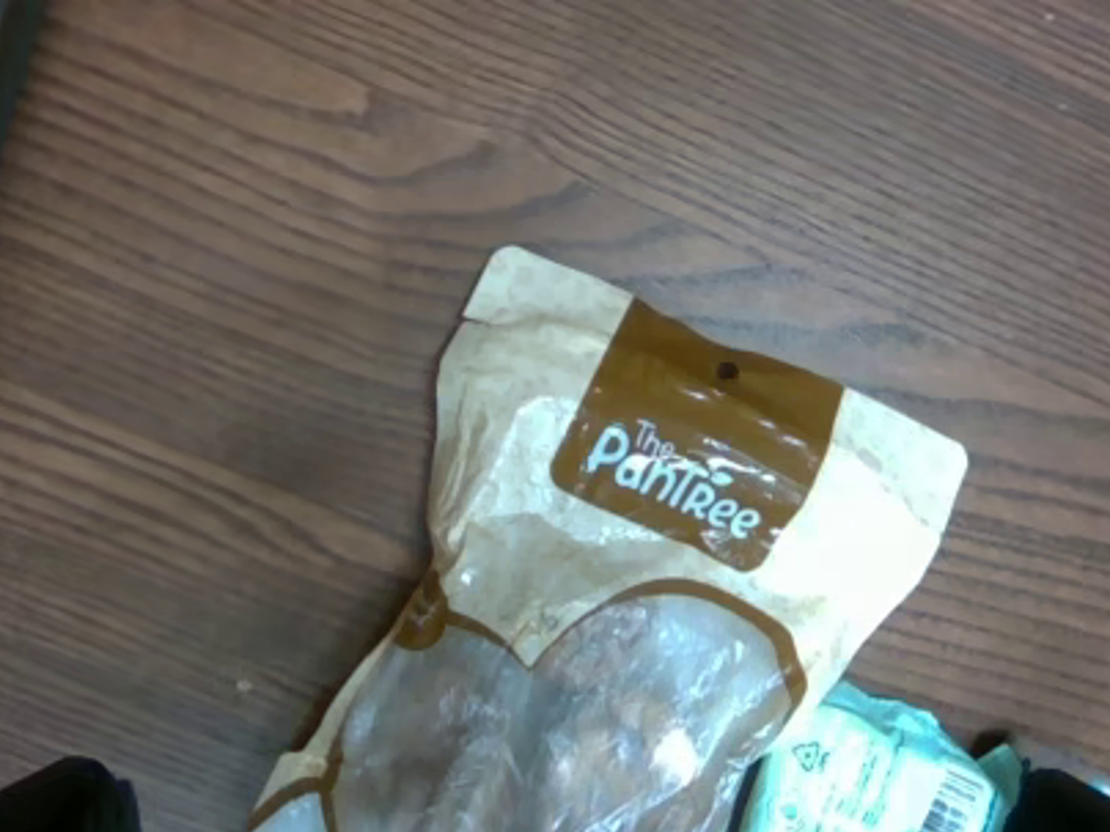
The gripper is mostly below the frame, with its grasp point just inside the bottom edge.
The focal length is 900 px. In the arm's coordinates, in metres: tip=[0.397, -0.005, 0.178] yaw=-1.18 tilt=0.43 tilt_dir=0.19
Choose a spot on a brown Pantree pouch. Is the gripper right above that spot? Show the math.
Brown Pantree pouch: pixel (693, 503)
Where the gripper would land: (502, 600)
Offset right in the image ~ 0.054 m
Offset up in the image ~ 0.026 m
Image right, in the arm's axes = (cos(yaw), sin(yaw)) = (cos(-1.18), sin(-1.18)) = (0.381, -0.925)
Image up, in the arm's axes = (-sin(yaw), cos(yaw)) = (0.925, 0.381)
Move = offset right * image right + offset up * image up = 0.054 * (0.381, -0.925) + 0.026 * (0.925, 0.381) = (0.045, -0.040) m
New position = tip + move = (0.397, -0.005) + (0.045, -0.040) = (0.442, -0.045) m
Distance to move = sqrt(0.045**2 + (-0.040)**2) = 0.060 m
Lined up (within 0.02 m)? 0.060 >= 0.02, so no
